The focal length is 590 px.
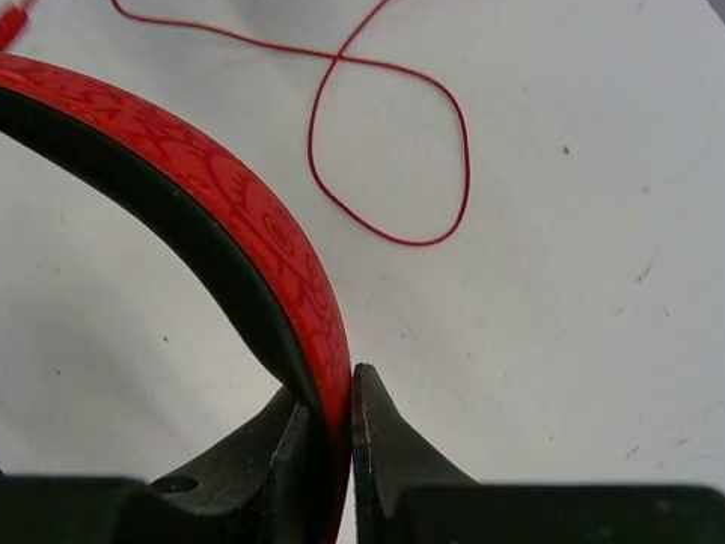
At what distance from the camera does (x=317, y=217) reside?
0.409m

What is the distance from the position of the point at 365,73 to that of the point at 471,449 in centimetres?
28.2

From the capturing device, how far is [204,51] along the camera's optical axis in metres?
0.421

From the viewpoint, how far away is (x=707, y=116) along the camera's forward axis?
20.27 inches

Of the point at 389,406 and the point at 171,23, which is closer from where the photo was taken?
the point at 389,406

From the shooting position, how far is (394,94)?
1.472ft

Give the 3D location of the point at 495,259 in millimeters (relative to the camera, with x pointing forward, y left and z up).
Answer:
(432, -97, 8)

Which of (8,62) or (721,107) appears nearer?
(8,62)

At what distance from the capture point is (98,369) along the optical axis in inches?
13.81

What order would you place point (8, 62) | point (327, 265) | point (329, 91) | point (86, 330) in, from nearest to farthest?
1. point (8, 62)
2. point (86, 330)
3. point (327, 265)
4. point (329, 91)

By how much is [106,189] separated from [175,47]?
35.3 centimetres

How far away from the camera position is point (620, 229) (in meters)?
0.464

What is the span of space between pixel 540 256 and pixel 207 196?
37.5cm

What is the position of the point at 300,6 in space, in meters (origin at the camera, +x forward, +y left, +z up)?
(0.449, 0.046, 0.196)

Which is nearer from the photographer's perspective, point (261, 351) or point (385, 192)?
point (261, 351)

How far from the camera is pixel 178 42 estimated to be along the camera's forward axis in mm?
419

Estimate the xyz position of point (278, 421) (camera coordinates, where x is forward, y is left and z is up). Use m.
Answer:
(0.109, 0.016, -0.028)

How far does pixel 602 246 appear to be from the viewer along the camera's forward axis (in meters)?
0.457

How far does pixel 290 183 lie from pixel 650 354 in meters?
0.296

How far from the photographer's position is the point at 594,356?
0.430m

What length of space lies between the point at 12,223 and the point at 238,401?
176 millimetres

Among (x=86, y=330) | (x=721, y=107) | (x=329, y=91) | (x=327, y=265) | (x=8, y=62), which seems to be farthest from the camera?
(x=721, y=107)
